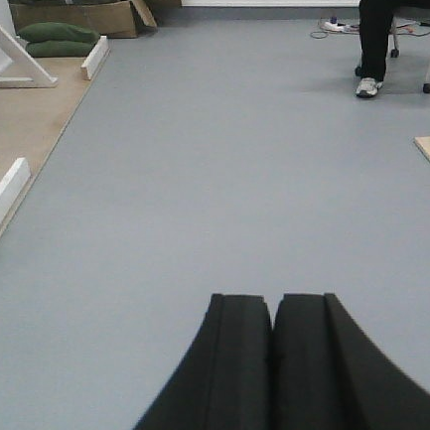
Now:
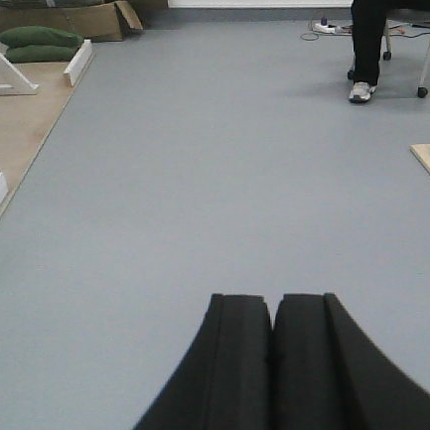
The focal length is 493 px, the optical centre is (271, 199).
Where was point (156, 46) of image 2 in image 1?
[169, 42]
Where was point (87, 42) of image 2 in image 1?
[104, 38]
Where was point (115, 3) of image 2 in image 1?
[131, 1]
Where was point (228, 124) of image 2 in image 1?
[239, 117]
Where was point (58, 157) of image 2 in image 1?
[76, 145]
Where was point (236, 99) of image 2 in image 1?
[247, 94]
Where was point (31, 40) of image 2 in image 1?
[49, 35]
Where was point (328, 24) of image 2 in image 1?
[337, 22]
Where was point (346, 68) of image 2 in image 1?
[353, 64]
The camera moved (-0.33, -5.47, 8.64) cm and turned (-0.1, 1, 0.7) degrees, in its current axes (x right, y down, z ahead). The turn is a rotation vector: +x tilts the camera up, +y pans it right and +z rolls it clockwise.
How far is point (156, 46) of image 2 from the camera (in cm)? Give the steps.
Same point in image 1: (169, 42)
Lens distortion: small
Corrected for the turn = (169, 42) rotated by (0.1, -1, -0.7) degrees = (158, 42)
Shift in y = 42 - 46 = -4 px, too small to triangulate
Depth by eye ≈ 345.3 cm
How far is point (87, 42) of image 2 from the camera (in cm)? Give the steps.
Same point in image 1: (104, 38)
Lens distortion: small
Corrected for the turn = (104, 38) rotated by (0.1, -1, -0.7) degrees = (92, 38)
Shift in x = 92 - 87 = 5 px, too small to triangulate
Depth by eye ≈ 317.7 cm
